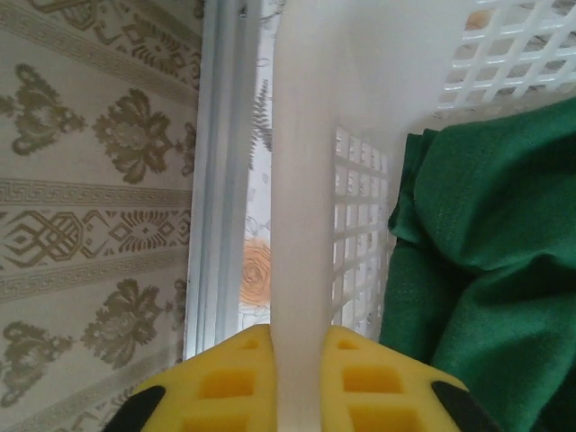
Query: the depth at the point at 48,76? (in centimeters)
Result: about 19.5 cm
Query: Estimate the camera's range to the basket at 301,180. (in centimeters)
Result: about 8.2 cm
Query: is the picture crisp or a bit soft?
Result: a bit soft and grainy
Query: What's the distance from my viewpoint to the point at 71,259? (in centimeters)
Result: about 21.8 cm
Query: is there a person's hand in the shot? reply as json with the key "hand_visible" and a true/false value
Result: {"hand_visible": false}
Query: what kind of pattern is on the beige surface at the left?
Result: brown floral motifs and geometric bands
Query: How much distance lies between the basket at 301,180 and the point at 420,284, point to point? (in centimeters)
Result: about 11.6 cm
